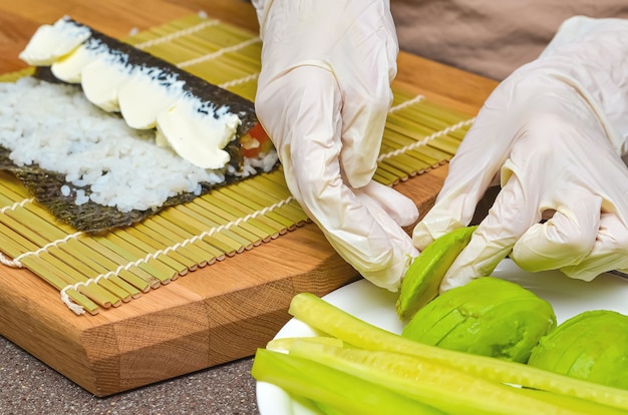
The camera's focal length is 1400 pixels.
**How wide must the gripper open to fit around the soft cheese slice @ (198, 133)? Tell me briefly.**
The physical width of the soft cheese slice @ (198, 133) comes out to 3.3cm.

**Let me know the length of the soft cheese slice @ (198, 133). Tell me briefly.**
The longest side of the soft cheese slice @ (198, 133) is approximately 5.3cm.

